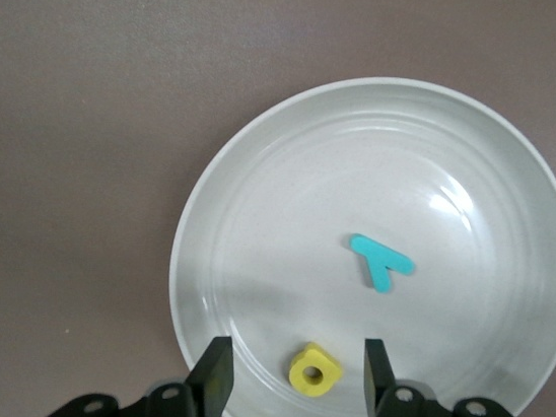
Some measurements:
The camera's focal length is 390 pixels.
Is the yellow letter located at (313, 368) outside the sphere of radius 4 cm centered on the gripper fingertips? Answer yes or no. Yes
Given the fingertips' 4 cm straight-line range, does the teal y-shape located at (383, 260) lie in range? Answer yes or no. No
